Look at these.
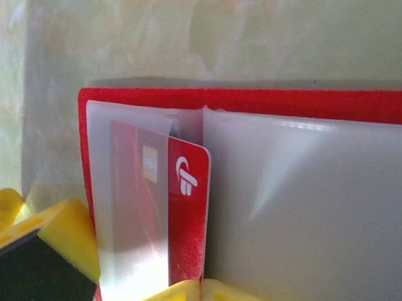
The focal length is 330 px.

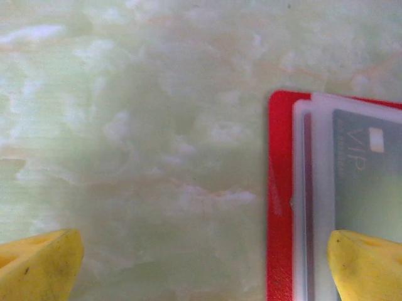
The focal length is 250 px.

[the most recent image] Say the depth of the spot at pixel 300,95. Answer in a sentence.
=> Its depth is about 12.4 cm.
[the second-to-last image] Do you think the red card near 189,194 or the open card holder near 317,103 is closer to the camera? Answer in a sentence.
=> That would be the open card holder.
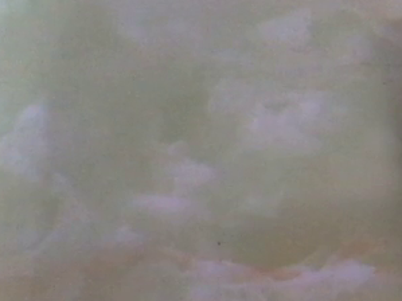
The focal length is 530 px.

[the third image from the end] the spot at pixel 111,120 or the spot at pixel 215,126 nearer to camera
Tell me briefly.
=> Should be the spot at pixel 215,126.
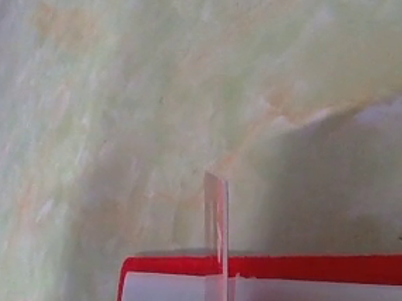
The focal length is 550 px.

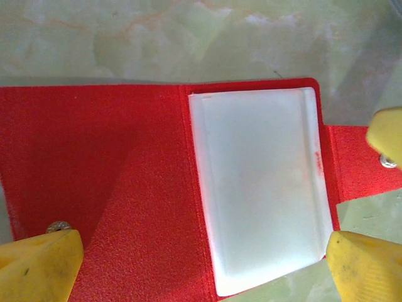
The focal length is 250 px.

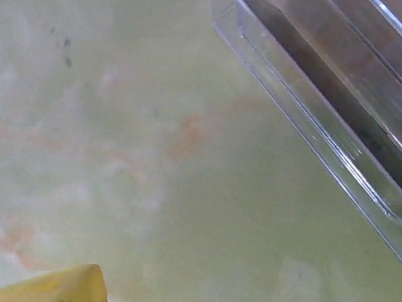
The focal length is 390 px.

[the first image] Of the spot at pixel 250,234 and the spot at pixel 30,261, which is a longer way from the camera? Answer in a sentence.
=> That's the spot at pixel 30,261.
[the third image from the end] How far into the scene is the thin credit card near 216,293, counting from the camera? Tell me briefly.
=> Around 14.7 cm.
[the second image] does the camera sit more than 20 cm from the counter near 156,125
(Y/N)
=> N.
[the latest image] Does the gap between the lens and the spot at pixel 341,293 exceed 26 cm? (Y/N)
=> N.
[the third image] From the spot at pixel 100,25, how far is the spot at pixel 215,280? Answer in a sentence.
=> I get 5.5 cm.
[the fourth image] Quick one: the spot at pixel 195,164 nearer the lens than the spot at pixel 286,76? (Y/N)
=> N.
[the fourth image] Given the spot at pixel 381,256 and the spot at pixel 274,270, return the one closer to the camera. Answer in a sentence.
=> It looks like the spot at pixel 381,256 is nearer.
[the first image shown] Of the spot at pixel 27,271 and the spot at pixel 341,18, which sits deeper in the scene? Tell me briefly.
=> Farther: the spot at pixel 27,271
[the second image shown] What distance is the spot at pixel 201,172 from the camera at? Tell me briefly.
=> Roughly 11.4 cm.
